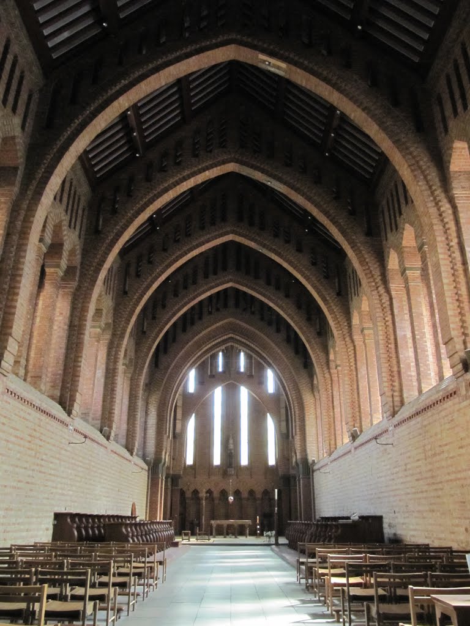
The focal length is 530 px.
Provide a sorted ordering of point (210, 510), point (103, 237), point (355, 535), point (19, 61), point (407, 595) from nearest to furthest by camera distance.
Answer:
point (407, 595) → point (19, 61) → point (355, 535) → point (103, 237) → point (210, 510)

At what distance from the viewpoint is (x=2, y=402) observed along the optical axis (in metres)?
10.1

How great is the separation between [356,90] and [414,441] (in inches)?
333

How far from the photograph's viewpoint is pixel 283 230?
2138 cm

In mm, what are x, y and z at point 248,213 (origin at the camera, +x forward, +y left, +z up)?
(21594, -531, 4017)

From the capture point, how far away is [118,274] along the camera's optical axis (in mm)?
20516

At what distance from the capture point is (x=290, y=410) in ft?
98.7

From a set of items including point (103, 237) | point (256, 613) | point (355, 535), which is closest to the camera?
point (256, 613)

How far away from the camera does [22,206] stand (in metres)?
11.4

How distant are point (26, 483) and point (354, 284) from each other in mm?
13070

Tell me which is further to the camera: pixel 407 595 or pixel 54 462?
pixel 54 462

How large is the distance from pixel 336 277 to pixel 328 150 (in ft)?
18.1

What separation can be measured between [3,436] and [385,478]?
32.7ft

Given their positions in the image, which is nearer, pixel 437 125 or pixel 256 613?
pixel 256 613

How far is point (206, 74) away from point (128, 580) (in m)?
14.2

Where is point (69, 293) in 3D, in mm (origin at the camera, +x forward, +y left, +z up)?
(15641, 4843, 582)

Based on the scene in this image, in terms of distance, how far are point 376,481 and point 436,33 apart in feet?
38.3

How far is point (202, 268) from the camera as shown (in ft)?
81.8

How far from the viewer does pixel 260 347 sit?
1187 inches

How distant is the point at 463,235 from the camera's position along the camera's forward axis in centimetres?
1089

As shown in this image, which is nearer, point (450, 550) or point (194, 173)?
point (450, 550)

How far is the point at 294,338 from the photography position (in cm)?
2861

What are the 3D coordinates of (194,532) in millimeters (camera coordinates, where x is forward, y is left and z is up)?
(36656, 2790, -15042)
